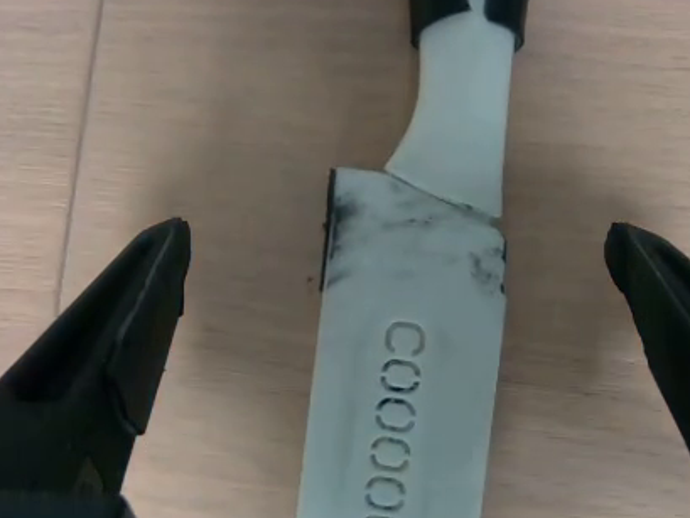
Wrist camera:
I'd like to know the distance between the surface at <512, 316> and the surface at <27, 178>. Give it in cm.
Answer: My estimate is 12.8 centimetres.
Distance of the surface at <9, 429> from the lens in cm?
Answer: Looks like 7.1 centimetres.
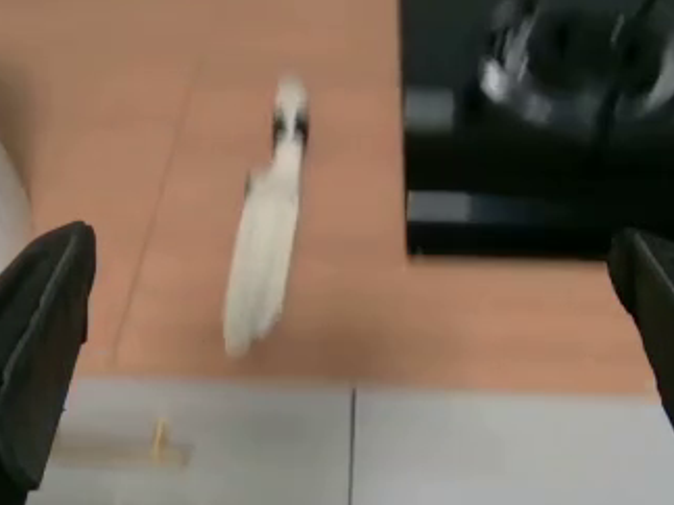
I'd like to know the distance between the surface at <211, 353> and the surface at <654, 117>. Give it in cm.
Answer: My estimate is 39.1 centimetres.
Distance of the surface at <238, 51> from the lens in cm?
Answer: Looks like 60.2 centimetres.
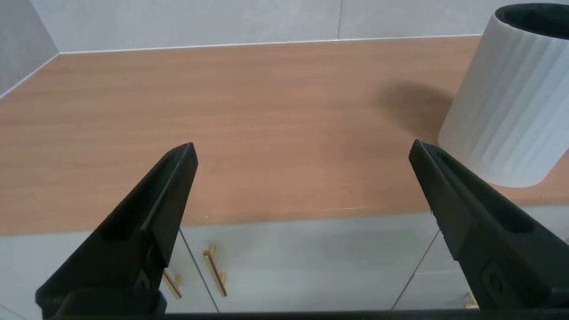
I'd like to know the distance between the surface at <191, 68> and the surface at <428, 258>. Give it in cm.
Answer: My estimate is 65.3 centimetres.
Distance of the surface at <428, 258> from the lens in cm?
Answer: Looks like 49.9 centimetres.
